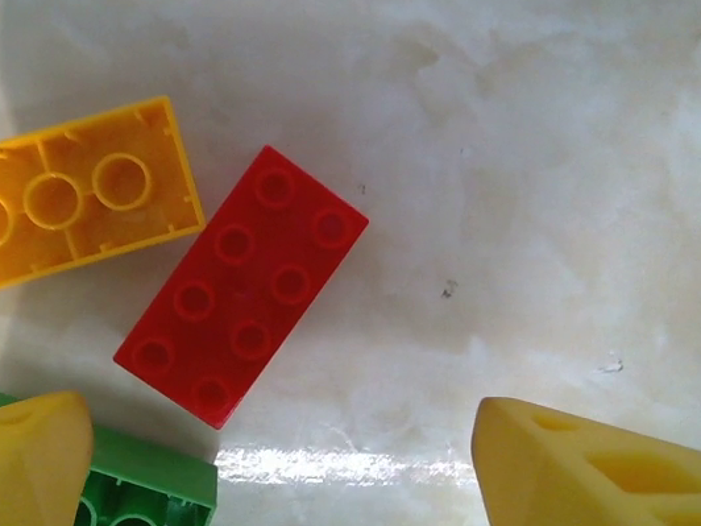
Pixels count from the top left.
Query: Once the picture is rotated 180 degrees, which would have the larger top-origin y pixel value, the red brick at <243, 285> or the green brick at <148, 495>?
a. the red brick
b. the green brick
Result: a
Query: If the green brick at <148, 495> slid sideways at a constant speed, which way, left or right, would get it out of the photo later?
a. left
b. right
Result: b
